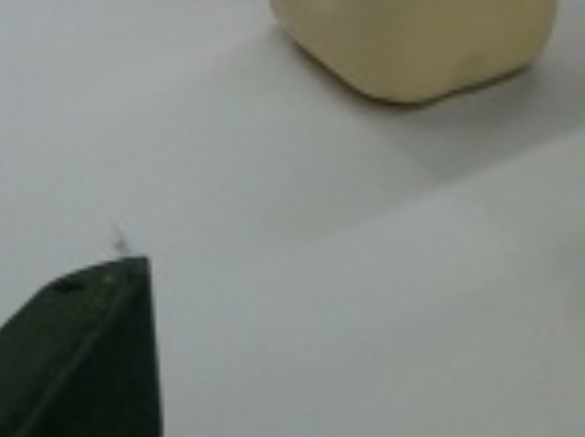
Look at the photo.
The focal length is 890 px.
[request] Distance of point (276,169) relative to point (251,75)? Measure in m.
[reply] About 0.056 m.
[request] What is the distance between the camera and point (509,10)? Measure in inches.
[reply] About 11.2 in.
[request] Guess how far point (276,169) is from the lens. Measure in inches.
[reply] About 11.0 in.
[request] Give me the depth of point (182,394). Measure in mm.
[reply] About 212 mm.
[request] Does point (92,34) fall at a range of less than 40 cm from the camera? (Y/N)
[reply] Y.
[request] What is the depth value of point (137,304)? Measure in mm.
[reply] About 93 mm.
